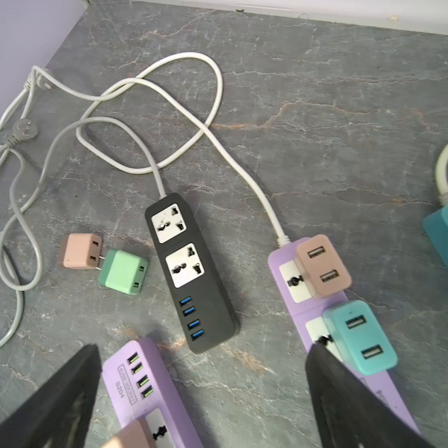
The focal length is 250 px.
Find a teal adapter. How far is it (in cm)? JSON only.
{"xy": [358, 336], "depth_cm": 16.8}
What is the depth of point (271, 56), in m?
0.357
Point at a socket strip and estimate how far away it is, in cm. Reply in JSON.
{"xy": [137, 378], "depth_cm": 24.3}
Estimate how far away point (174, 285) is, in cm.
26.1
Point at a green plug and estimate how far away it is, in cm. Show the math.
Location: (122, 276)
Edge pixels: (102, 265), (143, 278)
Size in pixels = √((143 − 102)² + (278 − 265)²) = 43 px
Real size ≈ 5.1 cm
Distance from the camera = focal length × real size / size in pixels = 250 × 5.1 / 43 = 29.7 cm
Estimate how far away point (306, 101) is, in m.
0.319
